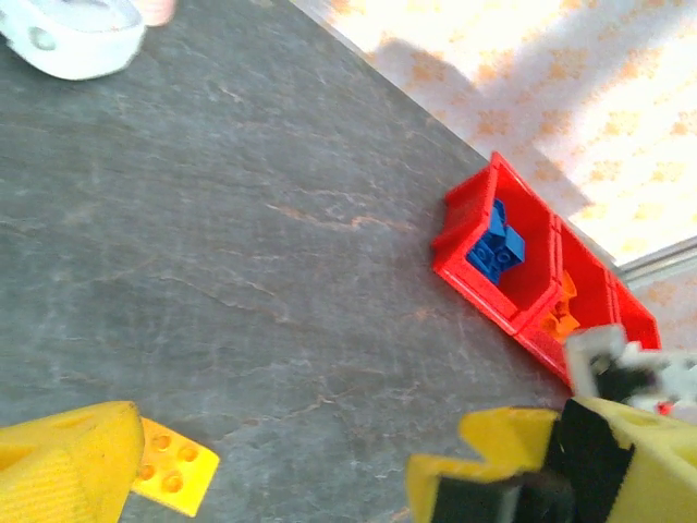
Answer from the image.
* **farther one between pixel <564, 319> and pixel <104, 214>:** pixel <564, 319>
* **depth of pixel <78, 460> (mm):** 77
* **more distant of pixel <416, 48> / pixel <73, 272>:** pixel <416, 48>
* **pixel <416, 48> / pixel <73, 272> distance (mm):** 521
* **measured depth of pixel <185, 424> (mm):** 261
* **depth to pixel <608, 315> (mm):** 527
